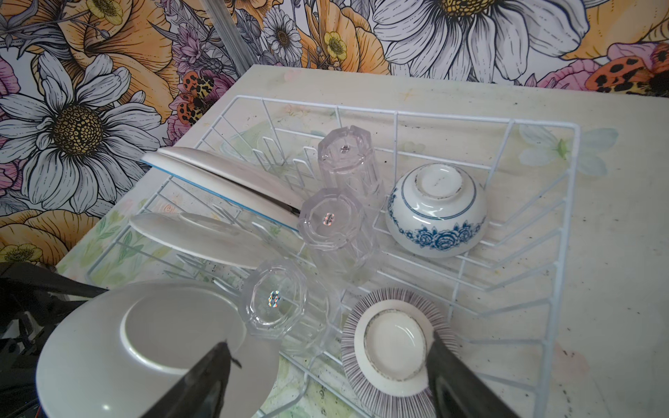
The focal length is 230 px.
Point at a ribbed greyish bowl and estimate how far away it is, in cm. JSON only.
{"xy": [394, 347], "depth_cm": 18.6}
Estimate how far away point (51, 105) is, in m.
0.482
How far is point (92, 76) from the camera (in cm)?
51.3
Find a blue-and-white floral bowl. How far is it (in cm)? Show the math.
Pixel: (436, 213)
Endpoints: (436, 163), (436, 258)
Size in the image = 258 − 163 = 95 px
Real size ≈ 10.0 cm
Depth = focal length × real size / size in the image = 230 × 10.0 / 95 = 24.2 cm
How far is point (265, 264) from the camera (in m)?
0.222
